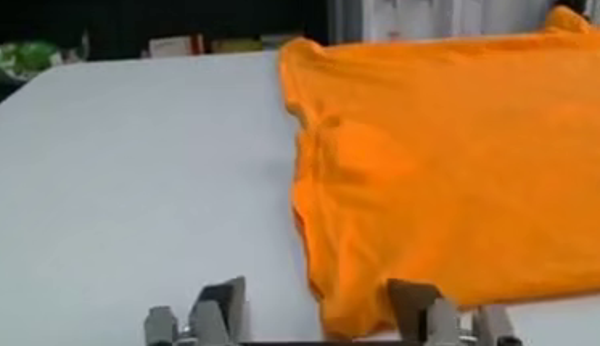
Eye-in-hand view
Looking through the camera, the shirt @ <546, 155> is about 13.8 in away.
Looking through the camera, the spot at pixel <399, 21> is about 60.4 in away.
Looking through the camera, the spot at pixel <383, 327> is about 8.8 in away.
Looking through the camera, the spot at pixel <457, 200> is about 12.1 in away.
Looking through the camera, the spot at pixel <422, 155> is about 14.2 in away.
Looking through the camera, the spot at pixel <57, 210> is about 12.6 in away.
